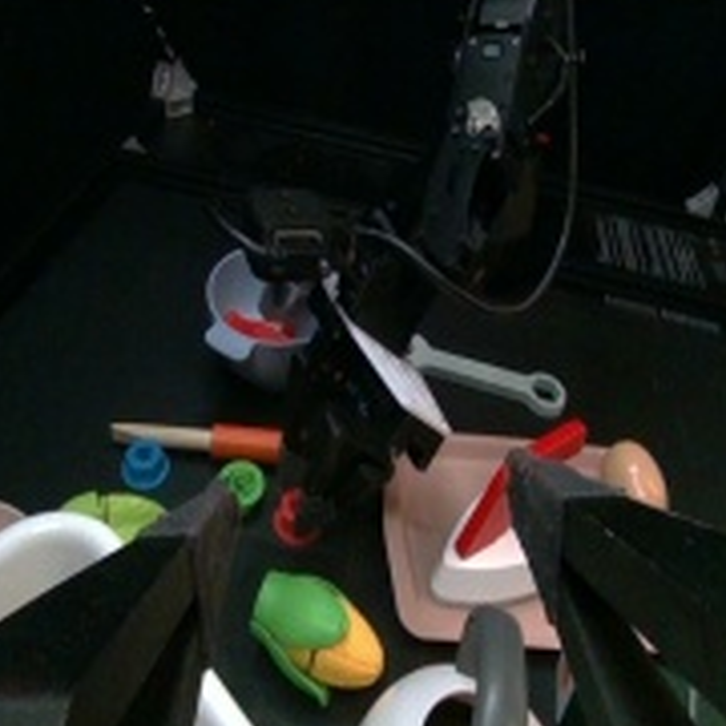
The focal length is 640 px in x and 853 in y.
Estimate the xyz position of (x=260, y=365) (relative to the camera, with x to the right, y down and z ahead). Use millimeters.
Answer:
(-92, 2, 566)

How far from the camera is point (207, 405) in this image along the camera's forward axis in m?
0.569

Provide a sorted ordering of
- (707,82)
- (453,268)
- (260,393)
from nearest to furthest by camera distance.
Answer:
(453,268) → (260,393) → (707,82)

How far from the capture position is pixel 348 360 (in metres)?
0.400

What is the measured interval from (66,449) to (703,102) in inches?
32.78

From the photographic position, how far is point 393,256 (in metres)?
0.389

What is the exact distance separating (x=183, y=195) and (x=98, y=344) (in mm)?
237

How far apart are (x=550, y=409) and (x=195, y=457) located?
33.3 centimetres

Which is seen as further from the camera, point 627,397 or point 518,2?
point 627,397

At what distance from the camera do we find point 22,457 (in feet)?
1.676

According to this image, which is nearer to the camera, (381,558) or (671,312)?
(381,558)

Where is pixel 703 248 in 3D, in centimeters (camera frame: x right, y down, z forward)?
(44.9, -11.3, 83.5)

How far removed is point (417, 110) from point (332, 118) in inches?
4.93

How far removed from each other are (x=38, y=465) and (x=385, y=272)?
12.47 inches

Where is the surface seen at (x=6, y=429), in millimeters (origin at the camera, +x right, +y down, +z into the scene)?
(-301, 42, 528)

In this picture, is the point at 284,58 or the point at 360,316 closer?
the point at 360,316

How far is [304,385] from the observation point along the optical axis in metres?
0.426

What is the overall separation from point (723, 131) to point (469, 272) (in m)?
0.652

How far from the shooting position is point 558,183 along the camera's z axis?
83.2cm

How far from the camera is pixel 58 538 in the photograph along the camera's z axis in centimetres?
27.6

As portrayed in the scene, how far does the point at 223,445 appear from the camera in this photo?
0.518 metres

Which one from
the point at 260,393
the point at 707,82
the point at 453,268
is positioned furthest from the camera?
the point at 707,82

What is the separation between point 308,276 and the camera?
0.394m
